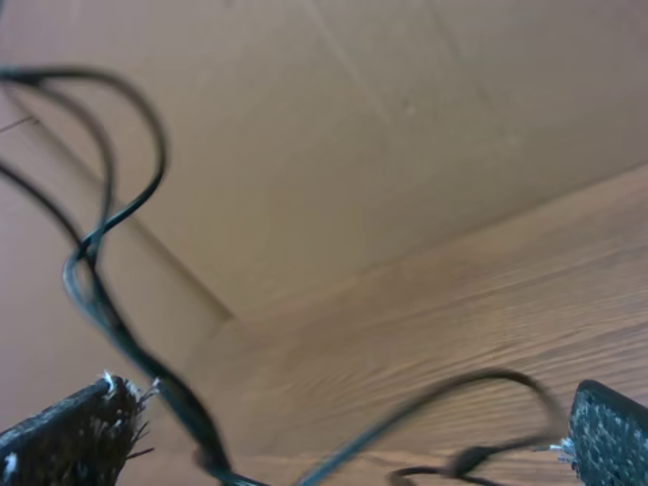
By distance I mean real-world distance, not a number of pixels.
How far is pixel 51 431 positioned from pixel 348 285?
778 mm

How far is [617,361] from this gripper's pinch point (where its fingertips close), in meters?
0.371

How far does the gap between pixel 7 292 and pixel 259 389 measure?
53.7 centimetres

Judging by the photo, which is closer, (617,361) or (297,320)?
(617,361)

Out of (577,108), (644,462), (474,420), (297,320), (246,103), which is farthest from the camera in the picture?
(297,320)

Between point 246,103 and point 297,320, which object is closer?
point 246,103

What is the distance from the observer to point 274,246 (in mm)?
915

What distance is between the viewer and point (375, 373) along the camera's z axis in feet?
1.911

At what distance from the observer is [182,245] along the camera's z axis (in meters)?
1.045

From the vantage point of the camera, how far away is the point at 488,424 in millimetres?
406

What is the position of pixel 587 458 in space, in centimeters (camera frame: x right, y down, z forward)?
(5.3, 4.4, 8.4)

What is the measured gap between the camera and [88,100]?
0.876 metres

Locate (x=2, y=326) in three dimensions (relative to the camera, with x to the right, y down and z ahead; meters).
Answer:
(-0.600, 0.156, 0.867)

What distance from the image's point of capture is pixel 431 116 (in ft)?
1.994

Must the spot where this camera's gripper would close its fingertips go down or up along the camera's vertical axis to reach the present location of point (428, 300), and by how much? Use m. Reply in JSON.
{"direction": "down", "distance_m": 0.049}

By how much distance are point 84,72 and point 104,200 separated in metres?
0.318

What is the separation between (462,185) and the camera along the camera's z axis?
2.141 ft

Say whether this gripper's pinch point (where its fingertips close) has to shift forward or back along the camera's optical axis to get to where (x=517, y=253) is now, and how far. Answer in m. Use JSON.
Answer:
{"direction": "forward", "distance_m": 0.472}

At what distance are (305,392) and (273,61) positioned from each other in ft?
1.634

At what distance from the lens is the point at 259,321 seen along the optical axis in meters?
1.018

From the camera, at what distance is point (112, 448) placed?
0.087m

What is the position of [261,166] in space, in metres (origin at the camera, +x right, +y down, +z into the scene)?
(-0.110, -0.137, 0.795)

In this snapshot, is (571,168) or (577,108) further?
(571,168)

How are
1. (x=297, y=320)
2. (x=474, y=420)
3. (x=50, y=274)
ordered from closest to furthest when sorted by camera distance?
(x=474, y=420)
(x=297, y=320)
(x=50, y=274)

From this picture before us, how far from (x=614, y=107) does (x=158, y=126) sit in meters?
0.742

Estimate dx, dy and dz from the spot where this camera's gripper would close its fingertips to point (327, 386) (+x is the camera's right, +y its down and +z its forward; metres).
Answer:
(-0.001, 0.173, 0.541)

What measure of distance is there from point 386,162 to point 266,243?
0.345 meters
